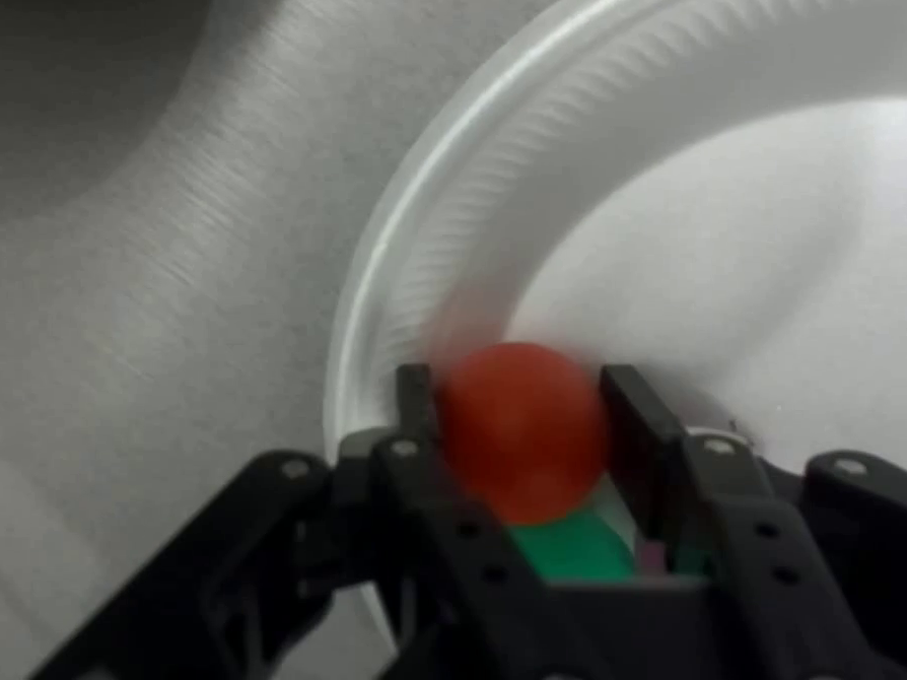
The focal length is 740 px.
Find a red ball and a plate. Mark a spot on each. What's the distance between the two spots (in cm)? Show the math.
Red ball: at (517, 399), depth ≈ 14.8 cm
Plate: at (702, 201), depth ≈ 15.4 cm
Difference in the image plane ≈ 5.6 cm
Depth difference = 15.4 − 14.8 = 0.6 cm
Straight-line distance = √(difference in the image plane² + depth difference²) = √(5.6² + 0.6²) = 5.6 cm
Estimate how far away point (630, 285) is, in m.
0.16
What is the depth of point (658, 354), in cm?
16.6
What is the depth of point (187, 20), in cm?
18.7
